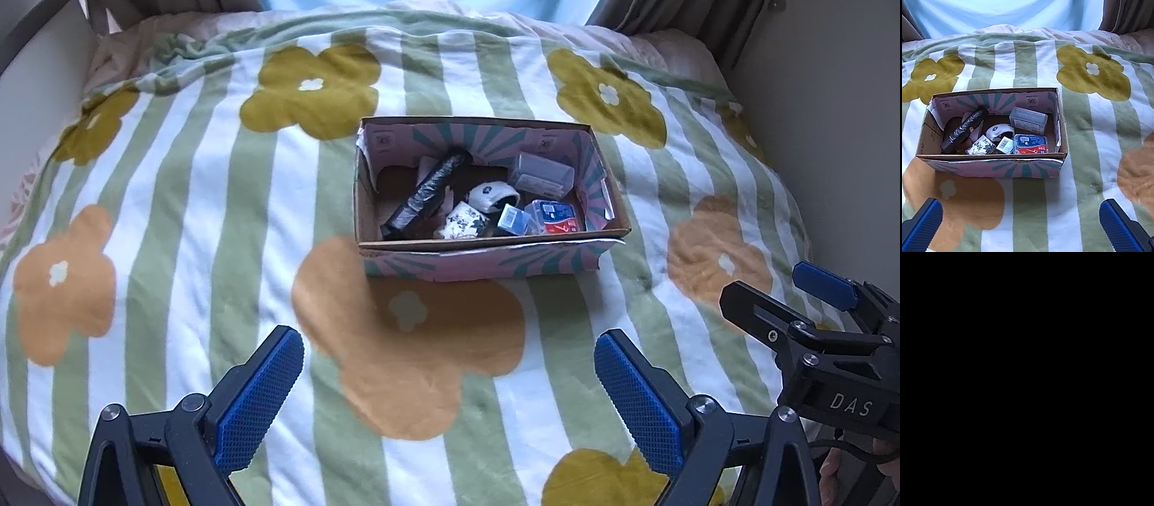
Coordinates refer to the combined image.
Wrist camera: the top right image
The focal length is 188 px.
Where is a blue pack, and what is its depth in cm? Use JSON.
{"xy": [1030, 144], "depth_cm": 41.5}
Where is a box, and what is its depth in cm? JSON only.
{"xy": [989, 166], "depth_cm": 39.1}
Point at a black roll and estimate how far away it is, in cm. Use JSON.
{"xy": [965, 130], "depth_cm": 43.5}
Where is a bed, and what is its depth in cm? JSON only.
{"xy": [1095, 128], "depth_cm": 46.0}
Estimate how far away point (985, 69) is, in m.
0.597
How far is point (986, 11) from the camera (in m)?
0.816
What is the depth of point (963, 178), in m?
0.434
